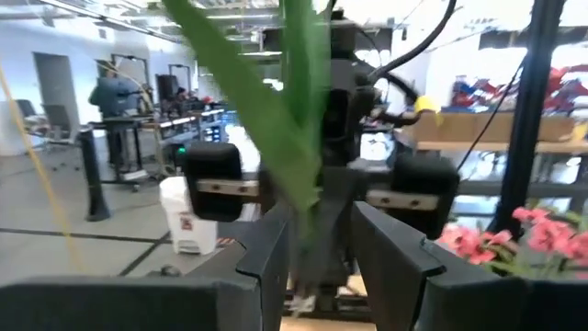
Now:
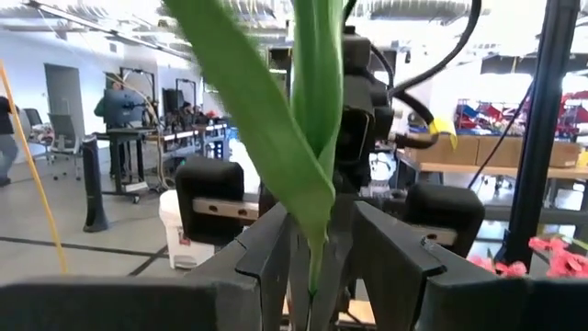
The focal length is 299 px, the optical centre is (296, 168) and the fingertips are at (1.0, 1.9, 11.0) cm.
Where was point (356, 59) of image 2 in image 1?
[343, 42]
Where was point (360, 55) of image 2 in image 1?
[346, 39]
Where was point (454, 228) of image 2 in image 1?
[435, 194]
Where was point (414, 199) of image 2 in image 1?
[398, 170]
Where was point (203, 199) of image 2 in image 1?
[205, 181]
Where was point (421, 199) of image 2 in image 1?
[403, 169]
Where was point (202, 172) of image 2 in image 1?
[204, 153]
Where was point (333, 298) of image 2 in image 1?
[331, 270]
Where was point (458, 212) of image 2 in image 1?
[437, 179]
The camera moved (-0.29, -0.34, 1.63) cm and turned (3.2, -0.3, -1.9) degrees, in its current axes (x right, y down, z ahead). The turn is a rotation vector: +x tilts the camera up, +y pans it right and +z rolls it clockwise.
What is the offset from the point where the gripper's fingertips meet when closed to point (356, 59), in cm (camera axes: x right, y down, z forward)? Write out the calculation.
Same point in image 1: (343, 42)
Lens distortion: small
With the camera's turn undone = (343, 42) rotated by (-3.2, 0.3, 1.9) degrees = (347, 63)
Shift in x = 347 - 356 = -9 px, too small to triangulate
Depth ≈ 22.4 cm
Right of the camera = (x - centre x) × depth / focal length = (356 - 296) × 22.4 / 299 = 4.5 cm
Down from the camera = (y - centre y) × depth / focal length = (59 - 168) × 22.4 / 299 = -8.2 cm
From the fingertips = (right, down, depth) - fingertips = (4.5, -8.2, 22.4) - (1.0, 1.9, 11.0) = (3.5, -10.1, 11.4) cm
Is that point where the fingertips would close? no
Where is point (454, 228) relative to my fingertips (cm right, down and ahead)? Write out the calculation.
Same point in image 1: (435, 194)
Lens distortion: small
With the camera's turn undone = (435, 194) rotated by (-3.2, 0.3, 1.9) degrees = (437, 216)
Shift in x = 437 - 454 = -17 px
Pixels from centre = 437 - 296 = 141 px
Depth = (focal length × move right - pixels from centre × move ahead) / shift = (299 × (-0.29) - 141 × 1.63) / (-17) = (-86.71 - 229.83) / (-17) = -316.54 / (-17) = 18.6 cm
Right of the camera = (x - centre x) × depth / focal length = (454 - 296) × 18.6 / 299 = 9.8 cm
Down from the camera = (y - centre y) × depth / focal length = (228 - 168) × 18.6 / 299 = 3.7 cm
From the fingertips = (right, down, depth) - fingertips = (9.8, 3.7, 18.6) - (1.0, 1.9, 11.0) = (8.8, 1.8, 7.6) cm
Is that point where the fingertips would close? no
